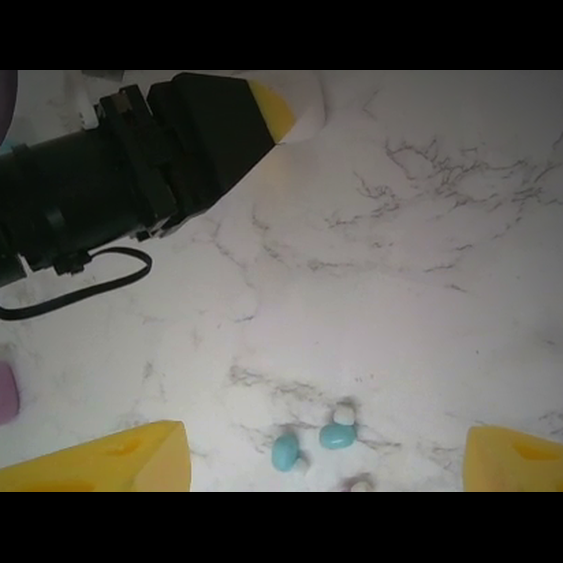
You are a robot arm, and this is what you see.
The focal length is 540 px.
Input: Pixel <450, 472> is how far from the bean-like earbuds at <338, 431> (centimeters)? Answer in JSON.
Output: {"value_cm": 6.5}
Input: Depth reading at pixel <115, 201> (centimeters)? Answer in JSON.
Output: {"value_cm": 23.3}
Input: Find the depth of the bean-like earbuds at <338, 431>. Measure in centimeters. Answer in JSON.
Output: {"value_cm": 31.2}
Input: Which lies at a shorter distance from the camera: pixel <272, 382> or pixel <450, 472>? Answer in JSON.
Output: {"value": "pixel <450, 472>"}
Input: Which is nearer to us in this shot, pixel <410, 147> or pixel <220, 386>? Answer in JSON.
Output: {"value": "pixel <410, 147>"}
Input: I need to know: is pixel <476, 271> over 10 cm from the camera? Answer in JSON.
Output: {"value": true}
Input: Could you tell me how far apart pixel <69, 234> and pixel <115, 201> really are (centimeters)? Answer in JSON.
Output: {"value_cm": 2.3}
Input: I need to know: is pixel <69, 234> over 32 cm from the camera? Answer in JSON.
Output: {"value": false}
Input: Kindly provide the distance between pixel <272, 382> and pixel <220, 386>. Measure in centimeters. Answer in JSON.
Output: {"value_cm": 4.5}
